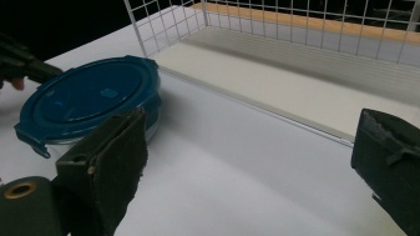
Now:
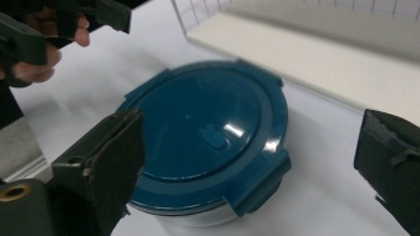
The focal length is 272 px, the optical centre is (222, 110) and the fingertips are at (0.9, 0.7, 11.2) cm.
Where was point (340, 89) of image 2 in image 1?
[279, 103]
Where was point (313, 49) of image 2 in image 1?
[258, 73]
